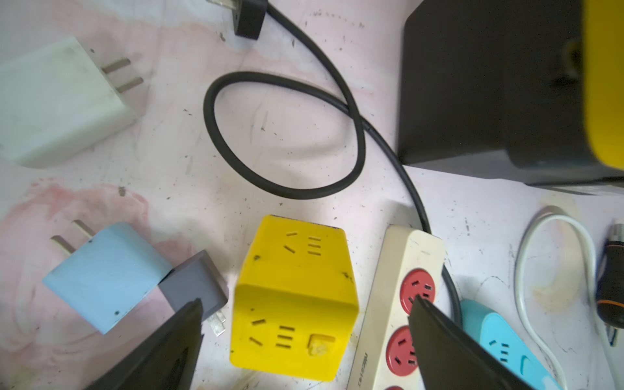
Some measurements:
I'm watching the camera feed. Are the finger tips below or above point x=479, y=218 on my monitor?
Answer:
below
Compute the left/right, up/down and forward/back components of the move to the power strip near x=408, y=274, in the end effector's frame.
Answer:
8.5 centimeters right; 5.5 centimeters down; 7.2 centimeters forward
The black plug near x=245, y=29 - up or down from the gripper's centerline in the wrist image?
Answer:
up
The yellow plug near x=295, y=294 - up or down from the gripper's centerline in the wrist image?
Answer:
up
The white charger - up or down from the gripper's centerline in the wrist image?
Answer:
up
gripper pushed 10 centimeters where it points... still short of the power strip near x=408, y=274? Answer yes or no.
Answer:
no
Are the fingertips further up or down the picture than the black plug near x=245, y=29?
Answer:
down
